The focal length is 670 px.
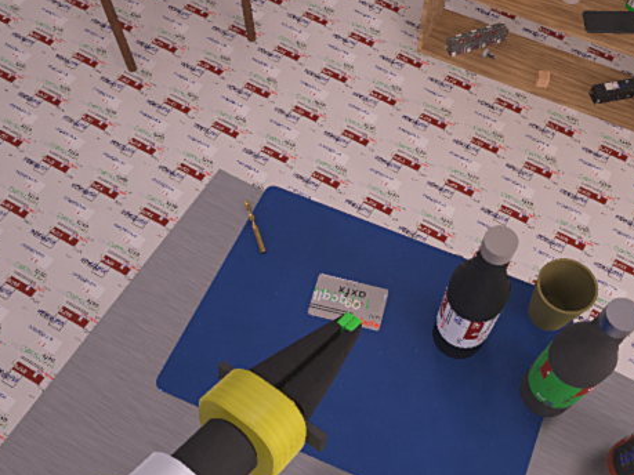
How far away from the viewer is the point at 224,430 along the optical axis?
401mm

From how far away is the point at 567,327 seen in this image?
2.031ft

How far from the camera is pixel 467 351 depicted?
734 millimetres

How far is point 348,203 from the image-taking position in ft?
6.279

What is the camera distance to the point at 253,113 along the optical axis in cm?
207.2

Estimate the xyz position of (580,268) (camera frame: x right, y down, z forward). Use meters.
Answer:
(0.292, 0.034, 0.727)

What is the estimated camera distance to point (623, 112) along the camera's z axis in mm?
2027

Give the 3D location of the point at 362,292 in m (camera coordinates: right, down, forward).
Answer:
(0.055, 0.066, 0.800)

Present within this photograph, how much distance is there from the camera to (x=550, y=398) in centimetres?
66.9

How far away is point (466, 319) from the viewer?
2.156 feet

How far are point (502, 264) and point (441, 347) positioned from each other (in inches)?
8.04

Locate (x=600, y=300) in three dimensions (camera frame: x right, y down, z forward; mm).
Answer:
(757, 168, 1749)

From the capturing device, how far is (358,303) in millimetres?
794

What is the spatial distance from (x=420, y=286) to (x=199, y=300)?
26.3cm
